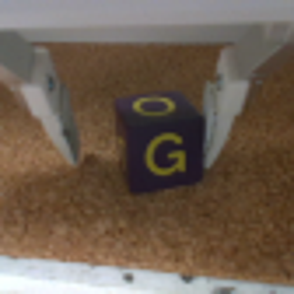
Input: What's the depth to the purple cube? [inches] Format: JSON
Output: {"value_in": 6.3}
Input: Give your best guess for how wide the purple cube is. [inches] Format: JSON
Output: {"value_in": 1.4}
